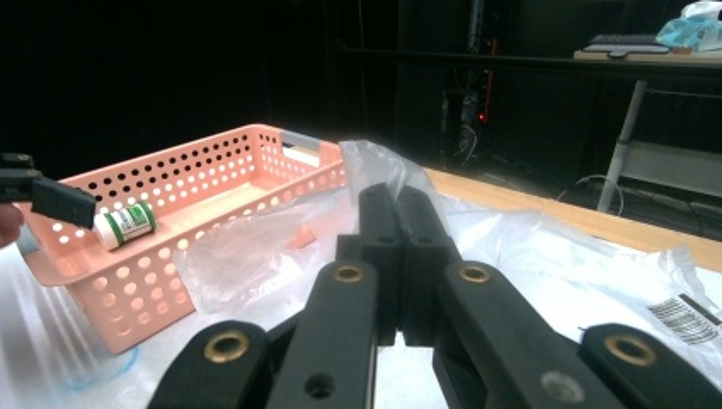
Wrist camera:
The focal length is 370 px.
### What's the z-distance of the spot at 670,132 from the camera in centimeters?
134.4

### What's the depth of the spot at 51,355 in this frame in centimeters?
29.2

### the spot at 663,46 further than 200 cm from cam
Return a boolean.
false

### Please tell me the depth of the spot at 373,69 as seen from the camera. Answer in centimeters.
146.1

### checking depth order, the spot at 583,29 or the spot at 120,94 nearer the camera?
spot at 120,94

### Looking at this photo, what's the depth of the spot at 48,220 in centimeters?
39.7

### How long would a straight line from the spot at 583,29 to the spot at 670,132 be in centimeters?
59.2

